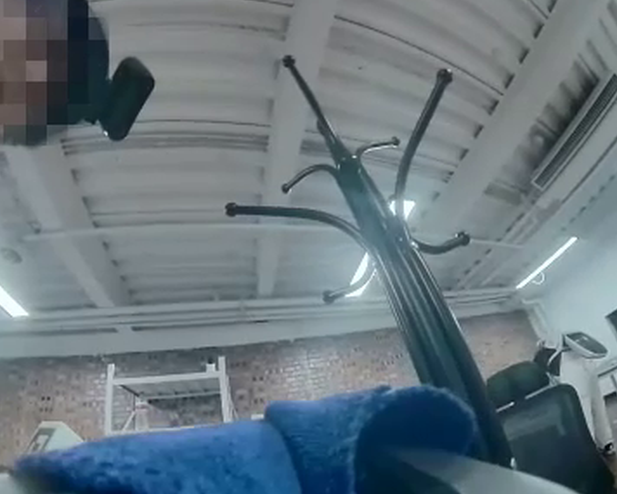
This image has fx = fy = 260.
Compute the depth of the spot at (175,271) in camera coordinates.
8.6 feet.
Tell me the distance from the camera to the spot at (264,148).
6.2 feet.
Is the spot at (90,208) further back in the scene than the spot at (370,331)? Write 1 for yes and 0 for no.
0
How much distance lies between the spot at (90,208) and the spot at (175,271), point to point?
3.4 feet.
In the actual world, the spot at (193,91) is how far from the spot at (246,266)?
5.7 feet.
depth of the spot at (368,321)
11.1 feet.
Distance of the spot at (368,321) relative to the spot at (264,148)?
8.3 feet.
